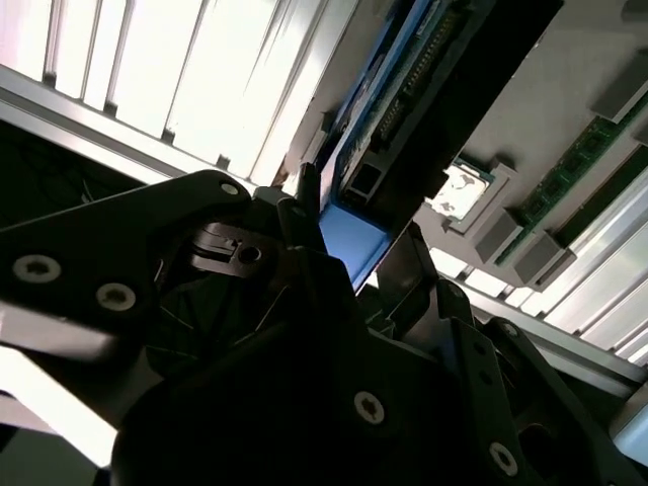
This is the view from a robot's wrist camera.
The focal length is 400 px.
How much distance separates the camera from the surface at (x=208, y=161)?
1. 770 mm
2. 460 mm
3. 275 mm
3.
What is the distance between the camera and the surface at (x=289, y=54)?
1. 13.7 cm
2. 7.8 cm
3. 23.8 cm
3.
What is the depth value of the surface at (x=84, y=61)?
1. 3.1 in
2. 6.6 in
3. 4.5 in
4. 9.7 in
4.
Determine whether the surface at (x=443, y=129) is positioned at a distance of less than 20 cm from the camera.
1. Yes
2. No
1.
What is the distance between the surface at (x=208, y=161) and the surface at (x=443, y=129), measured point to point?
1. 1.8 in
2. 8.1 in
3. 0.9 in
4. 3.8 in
2.
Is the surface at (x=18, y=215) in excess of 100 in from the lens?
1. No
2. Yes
1.
